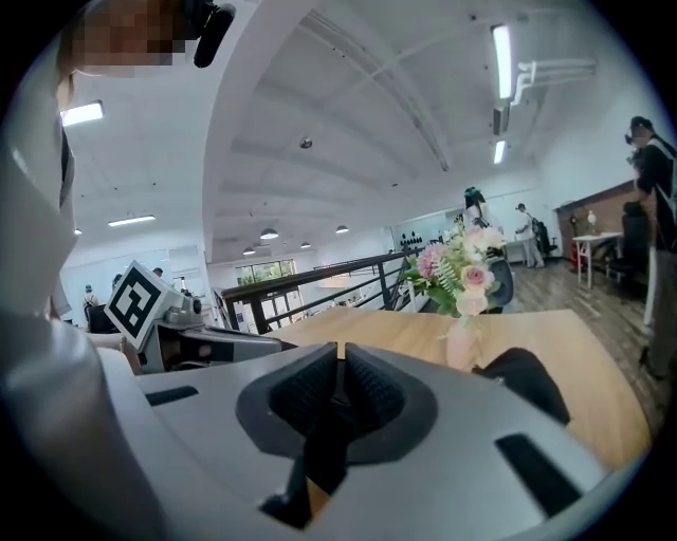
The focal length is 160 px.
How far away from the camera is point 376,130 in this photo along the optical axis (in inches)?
105.96

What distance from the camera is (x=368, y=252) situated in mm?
6130

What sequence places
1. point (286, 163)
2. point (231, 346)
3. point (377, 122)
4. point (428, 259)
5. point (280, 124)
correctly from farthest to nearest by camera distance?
point (286, 163)
point (377, 122)
point (280, 124)
point (428, 259)
point (231, 346)

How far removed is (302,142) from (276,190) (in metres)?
2.559

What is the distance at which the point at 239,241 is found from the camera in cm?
554.6

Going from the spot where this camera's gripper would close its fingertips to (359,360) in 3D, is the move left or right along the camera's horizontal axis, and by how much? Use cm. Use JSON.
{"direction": "right", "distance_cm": 1.9}

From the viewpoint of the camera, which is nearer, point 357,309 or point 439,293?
point 439,293

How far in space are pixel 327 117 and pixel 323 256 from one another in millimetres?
4897

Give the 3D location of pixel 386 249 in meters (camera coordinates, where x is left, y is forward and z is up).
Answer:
(-1.781, 5.985, 0.586)

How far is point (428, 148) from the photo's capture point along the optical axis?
306.2 cm

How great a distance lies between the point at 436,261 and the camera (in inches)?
8.06

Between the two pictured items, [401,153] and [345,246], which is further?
[345,246]

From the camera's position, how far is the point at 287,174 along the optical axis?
12.097 ft

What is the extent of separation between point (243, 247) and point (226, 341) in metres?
6.656

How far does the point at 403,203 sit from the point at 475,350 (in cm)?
604.8

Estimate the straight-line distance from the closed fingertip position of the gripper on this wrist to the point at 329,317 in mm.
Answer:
786

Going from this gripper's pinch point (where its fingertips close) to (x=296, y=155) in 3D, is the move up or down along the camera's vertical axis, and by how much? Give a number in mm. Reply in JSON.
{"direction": "up", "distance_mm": 2513}

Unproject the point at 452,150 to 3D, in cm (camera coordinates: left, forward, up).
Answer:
(-302.0, 321.7, 310.1)

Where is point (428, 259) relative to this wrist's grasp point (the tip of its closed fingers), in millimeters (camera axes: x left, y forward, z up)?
(-155, 140, 63)

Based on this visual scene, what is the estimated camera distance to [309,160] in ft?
11.027

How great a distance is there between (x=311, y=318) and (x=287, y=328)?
0.490ft

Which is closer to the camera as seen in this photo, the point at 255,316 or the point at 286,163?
the point at 255,316

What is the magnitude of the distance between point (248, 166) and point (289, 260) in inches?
167.85

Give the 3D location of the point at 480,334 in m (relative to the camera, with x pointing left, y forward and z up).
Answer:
(-0.420, 0.363, -0.208)

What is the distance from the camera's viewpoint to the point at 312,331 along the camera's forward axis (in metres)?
0.698

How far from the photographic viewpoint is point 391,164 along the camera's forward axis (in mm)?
4036

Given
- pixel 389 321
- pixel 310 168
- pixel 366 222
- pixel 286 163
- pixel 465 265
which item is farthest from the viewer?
pixel 366 222
